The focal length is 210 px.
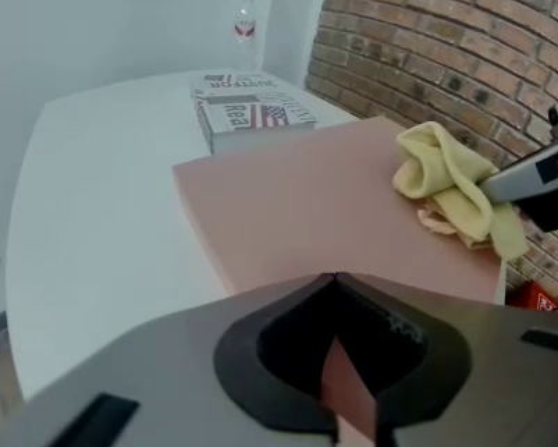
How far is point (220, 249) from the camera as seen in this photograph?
0.458 feet

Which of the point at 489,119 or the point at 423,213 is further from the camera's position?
the point at 489,119

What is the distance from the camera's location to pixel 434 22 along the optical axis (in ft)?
0.900

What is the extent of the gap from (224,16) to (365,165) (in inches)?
24.37

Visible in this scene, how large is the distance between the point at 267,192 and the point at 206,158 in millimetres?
64

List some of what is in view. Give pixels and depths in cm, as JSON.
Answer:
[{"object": "cloth", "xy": [454, 184], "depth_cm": 13.9}, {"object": "printed box", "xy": [246, 109], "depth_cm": 29.6}, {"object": "small bottle", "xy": [244, 31], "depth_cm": 43.6}, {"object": "pink board", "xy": [305, 205], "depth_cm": 15.4}]

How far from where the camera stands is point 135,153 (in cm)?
25.9

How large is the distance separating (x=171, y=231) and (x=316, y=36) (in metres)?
0.774

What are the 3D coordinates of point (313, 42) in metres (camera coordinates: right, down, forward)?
(0.094, -0.642, 0.571)

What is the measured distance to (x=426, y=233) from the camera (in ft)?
0.478

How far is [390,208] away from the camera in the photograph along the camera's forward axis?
0.521 feet

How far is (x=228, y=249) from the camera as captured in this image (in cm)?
14.0

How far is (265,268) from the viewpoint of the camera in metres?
0.135

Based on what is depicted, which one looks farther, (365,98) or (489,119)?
(365,98)

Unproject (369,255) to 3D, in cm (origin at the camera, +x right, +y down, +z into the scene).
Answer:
(6.1, 2.4, 13.8)

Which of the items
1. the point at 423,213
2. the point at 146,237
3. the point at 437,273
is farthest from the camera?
the point at 146,237

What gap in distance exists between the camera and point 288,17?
1.552 feet

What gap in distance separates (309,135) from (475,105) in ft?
1.621
